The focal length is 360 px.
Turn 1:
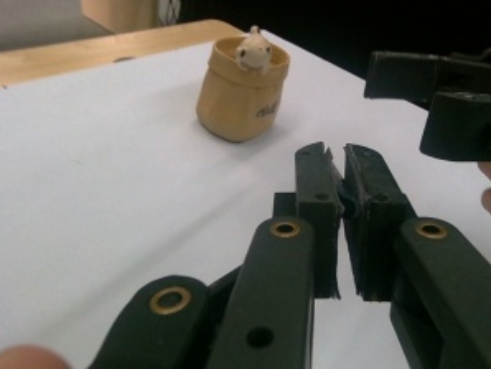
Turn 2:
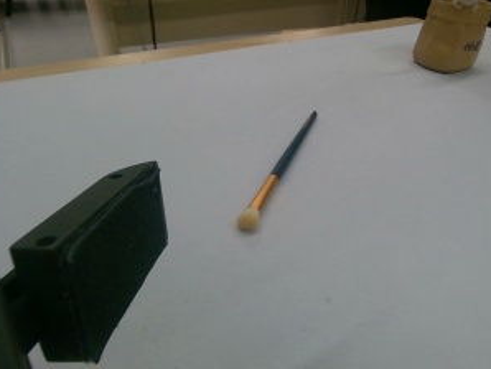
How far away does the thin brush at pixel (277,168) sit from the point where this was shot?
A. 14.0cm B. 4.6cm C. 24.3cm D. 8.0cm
C. 24.3cm
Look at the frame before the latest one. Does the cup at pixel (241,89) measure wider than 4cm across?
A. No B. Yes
B. Yes
